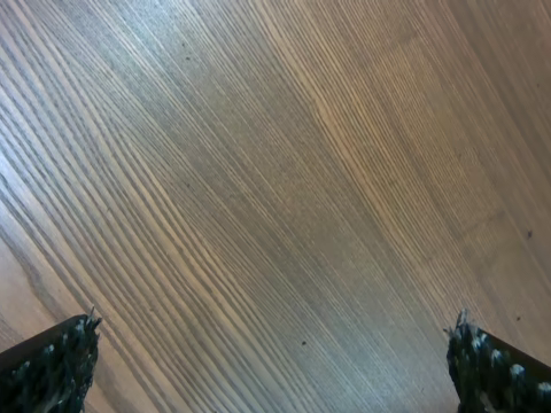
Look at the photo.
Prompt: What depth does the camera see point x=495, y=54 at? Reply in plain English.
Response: Roughly 29.3 centimeters from the viewpoint.

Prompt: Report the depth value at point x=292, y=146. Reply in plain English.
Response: I'd estimate 28.1 centimeters.

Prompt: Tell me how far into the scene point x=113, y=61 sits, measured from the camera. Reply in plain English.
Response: The depth is 25.2 centimeters.

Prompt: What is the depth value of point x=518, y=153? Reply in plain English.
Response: Roughly 31.1 centimeters.

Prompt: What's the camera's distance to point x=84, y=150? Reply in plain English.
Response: Looks like 25.9 centimeters.

